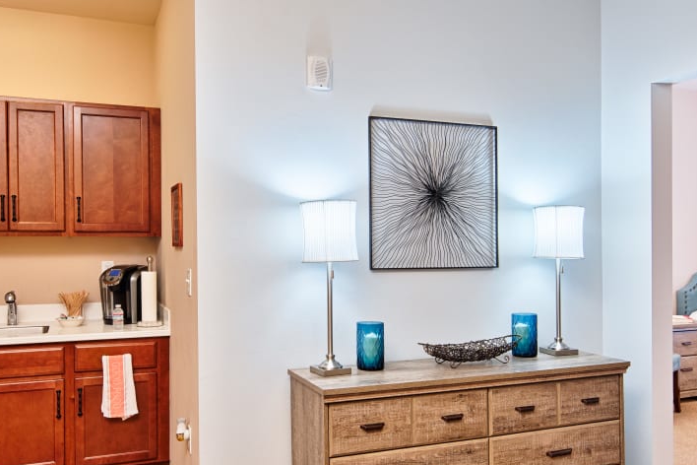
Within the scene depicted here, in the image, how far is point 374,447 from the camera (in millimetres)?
2312

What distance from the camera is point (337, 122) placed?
2738 millimetres

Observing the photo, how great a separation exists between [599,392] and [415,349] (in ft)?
2.71

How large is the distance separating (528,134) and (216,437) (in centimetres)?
217

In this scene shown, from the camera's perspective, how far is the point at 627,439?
3271mm

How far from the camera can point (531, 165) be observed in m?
3.24

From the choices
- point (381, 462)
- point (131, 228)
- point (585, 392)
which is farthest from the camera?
point (131, 228)

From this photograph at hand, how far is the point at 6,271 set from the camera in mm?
3383

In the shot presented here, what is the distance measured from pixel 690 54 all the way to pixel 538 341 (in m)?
1.55

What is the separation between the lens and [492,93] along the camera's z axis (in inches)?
124

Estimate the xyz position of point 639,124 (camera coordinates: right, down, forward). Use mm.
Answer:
(1467, -546, 3273)

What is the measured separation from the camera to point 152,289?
342 cm

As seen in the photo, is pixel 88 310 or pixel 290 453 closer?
pixel 290 453

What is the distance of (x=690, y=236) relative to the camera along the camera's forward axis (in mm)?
6157

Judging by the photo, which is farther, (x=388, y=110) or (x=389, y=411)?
(x=388, y=110)

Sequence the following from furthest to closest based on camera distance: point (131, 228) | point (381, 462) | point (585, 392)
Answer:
point (131, 228), point (585, 392), point (381, 462)

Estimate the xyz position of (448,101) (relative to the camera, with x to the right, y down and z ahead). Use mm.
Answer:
(474, -635, 3024)

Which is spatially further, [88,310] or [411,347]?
[88,310]

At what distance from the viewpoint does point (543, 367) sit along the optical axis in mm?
2699

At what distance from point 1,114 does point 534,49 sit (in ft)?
9.48

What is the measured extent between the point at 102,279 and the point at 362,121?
72.8 inches

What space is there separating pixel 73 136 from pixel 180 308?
4.14ft

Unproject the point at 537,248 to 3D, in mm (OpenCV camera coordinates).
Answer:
(903, 84, 3037)
